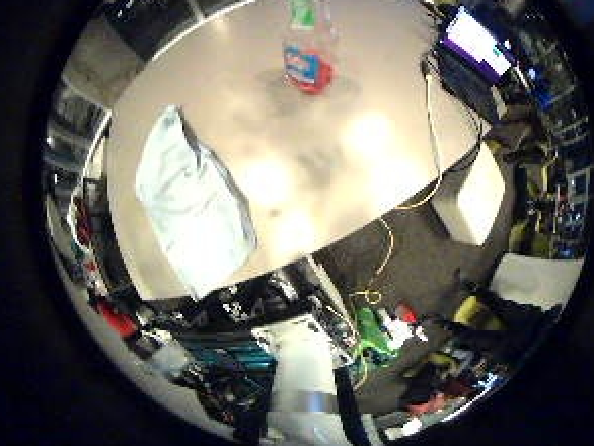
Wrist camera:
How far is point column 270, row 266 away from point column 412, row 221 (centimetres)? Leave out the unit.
111.1

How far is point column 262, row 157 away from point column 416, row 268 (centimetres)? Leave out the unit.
135.5

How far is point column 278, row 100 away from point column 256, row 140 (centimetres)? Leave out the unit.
10.7

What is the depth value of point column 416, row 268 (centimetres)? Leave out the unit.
101.9

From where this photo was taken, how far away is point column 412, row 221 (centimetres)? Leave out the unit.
96.5

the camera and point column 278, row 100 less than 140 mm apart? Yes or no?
no

